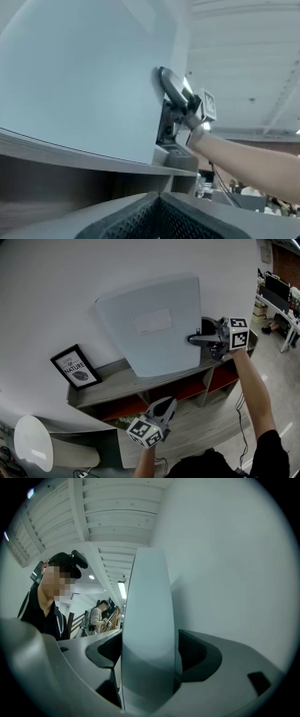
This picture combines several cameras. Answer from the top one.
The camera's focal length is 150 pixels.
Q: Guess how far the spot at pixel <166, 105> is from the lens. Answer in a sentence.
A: In camera coordinates, the spot at pixel <166, 105> has a depth of 0.32 meters.
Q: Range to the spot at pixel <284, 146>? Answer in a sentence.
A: Measured from the camera, the spot at pixel <284, 146> is 3.59 meters away.
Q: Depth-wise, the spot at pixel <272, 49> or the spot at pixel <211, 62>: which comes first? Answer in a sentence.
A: The nearer to the camera, of the spot at pixel <272, 49> and the spot at pixel <211, 62>, is the spot at pixel <272, 49>.
